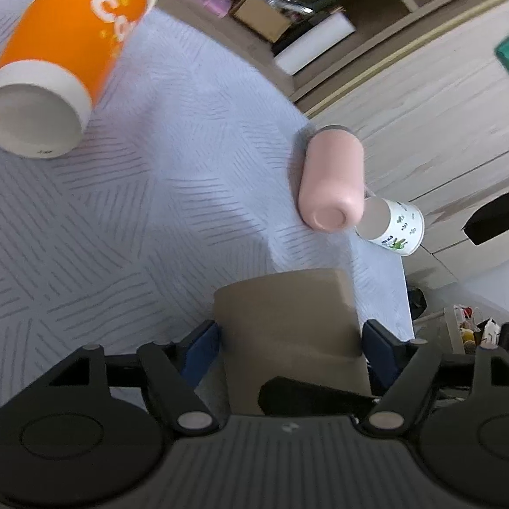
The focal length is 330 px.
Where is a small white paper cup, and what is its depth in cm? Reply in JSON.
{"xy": [394, 225], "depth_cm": 35.1}
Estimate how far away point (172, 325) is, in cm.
15.9
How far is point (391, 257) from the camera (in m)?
0.425
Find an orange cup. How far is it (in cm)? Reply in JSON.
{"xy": [55, 66], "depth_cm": 9.0}
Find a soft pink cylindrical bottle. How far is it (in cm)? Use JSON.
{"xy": [331, 192], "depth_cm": 26.2}
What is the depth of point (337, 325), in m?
0.138
